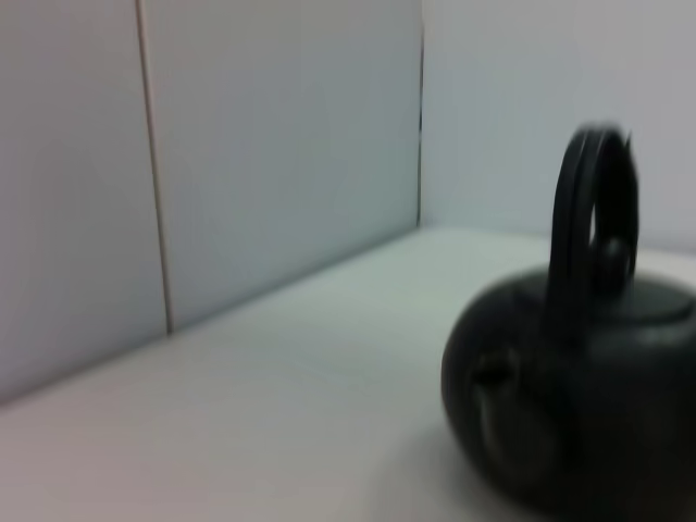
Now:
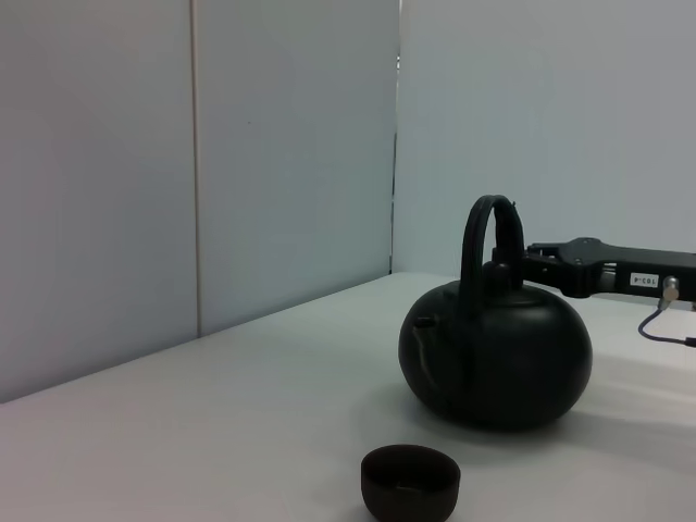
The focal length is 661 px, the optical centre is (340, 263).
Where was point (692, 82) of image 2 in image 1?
out of view
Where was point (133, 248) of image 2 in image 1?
[58, 224]
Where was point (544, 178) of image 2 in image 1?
[617, 104]
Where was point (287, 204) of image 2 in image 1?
[283, 152]
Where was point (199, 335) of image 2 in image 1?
[170, 331]
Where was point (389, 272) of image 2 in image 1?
[417, 226]
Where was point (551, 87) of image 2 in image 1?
out of view
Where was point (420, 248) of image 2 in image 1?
[454, 199]
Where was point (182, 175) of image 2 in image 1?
[126, 116]
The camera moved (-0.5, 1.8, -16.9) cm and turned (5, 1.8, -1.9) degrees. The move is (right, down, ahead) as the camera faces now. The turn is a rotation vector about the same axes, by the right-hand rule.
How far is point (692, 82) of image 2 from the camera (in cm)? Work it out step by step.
Match in image 1: out of view, so can't triangulate
Depth by eye ≈ 73.5 cm
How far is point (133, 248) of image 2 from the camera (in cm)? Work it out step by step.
Match in image 1: (58, 224)
Lens distortion: small
Without the rotation = (58, 224) rotated by (-5, -1.8, 1.9) degrees = (34, 272)
Parallax in x = 34 - 133 = -99 px
Pixels from centre = 34 - 340 = -306 px
Depth = (focal length × move right - pixels from centre × move ahead) / parallax = (661 × (-0.5) - (-306) × (-16.9)) / (-99) = (-330.5 - 5171.4) / (-99) = -5501.9 / (-99) = 55.6 cm
